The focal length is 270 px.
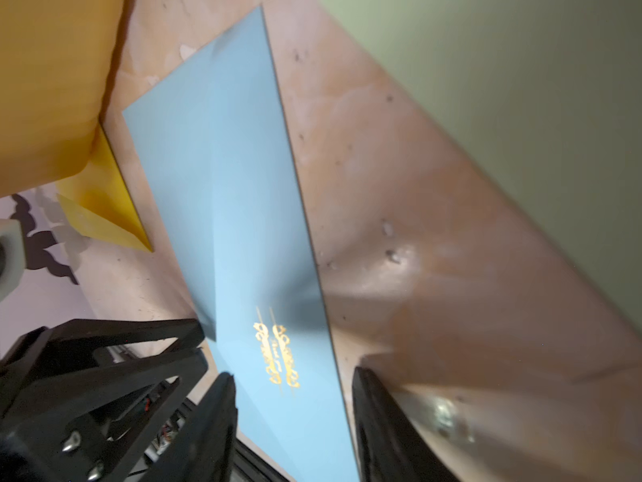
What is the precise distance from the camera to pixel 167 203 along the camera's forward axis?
141 mm

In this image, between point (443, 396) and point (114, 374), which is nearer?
point (443, 396)

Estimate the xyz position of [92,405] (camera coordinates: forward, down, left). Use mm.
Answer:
(121, 74, 110)

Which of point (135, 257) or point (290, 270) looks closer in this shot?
point (290, 270)

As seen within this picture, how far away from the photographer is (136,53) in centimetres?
10.7

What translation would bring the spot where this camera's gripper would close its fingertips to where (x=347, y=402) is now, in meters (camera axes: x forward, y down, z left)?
(0.018, 0.014, -0.019)

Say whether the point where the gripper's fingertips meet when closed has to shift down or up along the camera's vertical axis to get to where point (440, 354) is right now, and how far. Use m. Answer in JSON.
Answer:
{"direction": "up", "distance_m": 0.018}

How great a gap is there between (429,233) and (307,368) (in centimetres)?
8.4

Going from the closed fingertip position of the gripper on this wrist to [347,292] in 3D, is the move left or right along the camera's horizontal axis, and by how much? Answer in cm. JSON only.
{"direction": "right", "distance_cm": 1.7}

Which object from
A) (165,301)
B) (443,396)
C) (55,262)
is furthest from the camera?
(55,262)

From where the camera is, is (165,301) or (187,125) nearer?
(187,125)

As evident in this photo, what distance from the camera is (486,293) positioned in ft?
0.216

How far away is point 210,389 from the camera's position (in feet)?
0.269

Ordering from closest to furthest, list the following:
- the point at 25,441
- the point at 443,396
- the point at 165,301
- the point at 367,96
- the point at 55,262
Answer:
1. the point at 367,96
2. the point at 443,396
3. the point at 25,441
4. the point at 165,301
5. the point at 55,262

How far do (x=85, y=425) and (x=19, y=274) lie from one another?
8.3 cm

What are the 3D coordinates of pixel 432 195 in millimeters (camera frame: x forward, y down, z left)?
(64, -10, -25)

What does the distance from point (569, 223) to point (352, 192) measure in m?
0.043

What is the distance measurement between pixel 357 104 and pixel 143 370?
155 millimetres

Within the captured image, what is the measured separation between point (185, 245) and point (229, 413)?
92 mm

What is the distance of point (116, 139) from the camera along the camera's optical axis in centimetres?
14.9

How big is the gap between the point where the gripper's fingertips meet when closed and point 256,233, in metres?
0.054

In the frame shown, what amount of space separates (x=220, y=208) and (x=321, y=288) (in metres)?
0.055

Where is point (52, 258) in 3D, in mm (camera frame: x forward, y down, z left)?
(542, 38, 597)

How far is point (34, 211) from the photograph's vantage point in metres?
0.519

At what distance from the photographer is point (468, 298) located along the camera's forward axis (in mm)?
69

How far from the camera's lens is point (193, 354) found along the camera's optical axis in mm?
153

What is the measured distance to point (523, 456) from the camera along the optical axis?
0.255 ft
